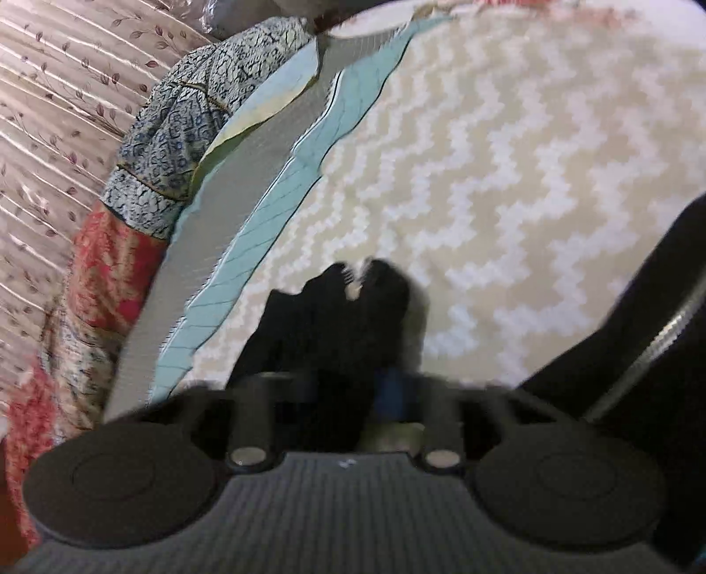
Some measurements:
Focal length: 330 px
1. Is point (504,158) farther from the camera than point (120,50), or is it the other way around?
Point (120,50).
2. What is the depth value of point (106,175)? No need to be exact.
About 1011 millimeters.
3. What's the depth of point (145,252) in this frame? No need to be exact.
About 627 millimeters.
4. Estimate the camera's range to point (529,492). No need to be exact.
About 42 millimeters.
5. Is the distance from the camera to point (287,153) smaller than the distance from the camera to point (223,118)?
Yes.
